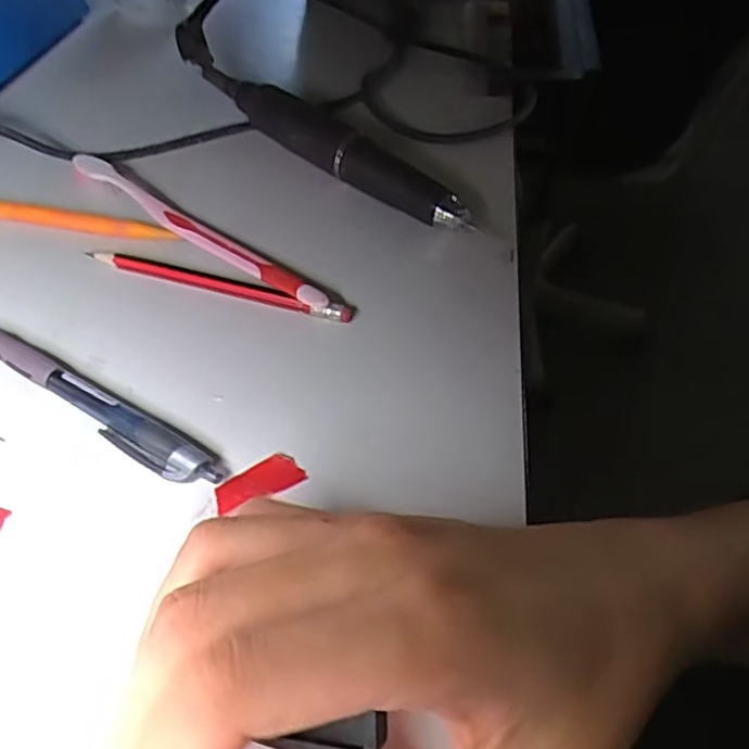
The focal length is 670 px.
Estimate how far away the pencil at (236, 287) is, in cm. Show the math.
Opposite edges: (88, 255), (353, 316)
Physical span across the view: about 12.5 cm
Span in the image = sqrt((353 - 88)^2 + (316 - 255)^2) = 272 px
Depth = focal length * physical span / span in the image = 670 * 12.5 / 272 = 30.8 cm
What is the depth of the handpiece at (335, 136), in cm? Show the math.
Opposite edges: (202, 70), (466, 225)
Physical span across the view: about 16.8 cm
Span in the image = sqrt((466 - 202)^2 + (225 - 70)^2) = 306 px
Depth = focal length * physical span / span in the image = 670 * 16.8 / 306 = 36.8 cm
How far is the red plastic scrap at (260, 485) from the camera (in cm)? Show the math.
Opposite edges: (216, 513), (304, 469)
Physical span across the view: about 3.6 cm
Span in the image = sqrt((304 - 216)^2 + (513 - 469)^2) = 98 px
Depth = focal length * physical span / span in the image = 670 * 3.6 / 98 = 24.6 cm
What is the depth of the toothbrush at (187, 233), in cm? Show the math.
Opposite edges: (76, 154), (321, 308)
Physical span across the view: about 14.2 cm
Span in the image = sqrt((321 - 76)^2 + (308 - 154)^2) = 289 px
Depth = focal length * physical span / span in the image = 670 * 14.2 / 289 = 32.9 cm
